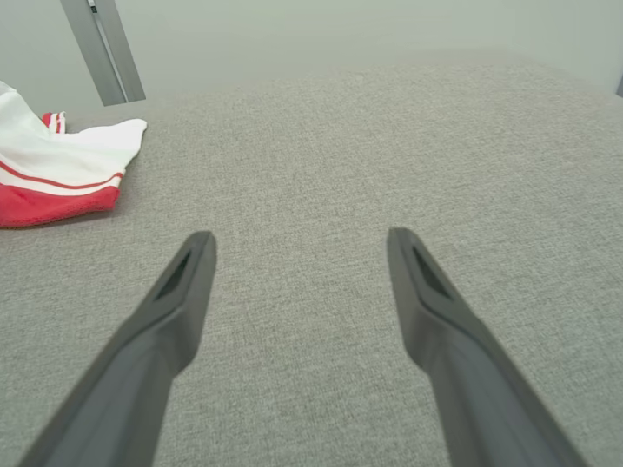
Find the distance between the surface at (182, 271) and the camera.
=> about 3.7 inches
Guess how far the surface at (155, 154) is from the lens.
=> about 12.6 inches
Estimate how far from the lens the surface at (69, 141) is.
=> about 12.9 inches
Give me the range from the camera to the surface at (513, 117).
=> about 13.4 inches
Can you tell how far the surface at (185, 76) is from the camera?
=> about 28.0 inches
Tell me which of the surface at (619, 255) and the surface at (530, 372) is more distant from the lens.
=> the surface at (619, 255)
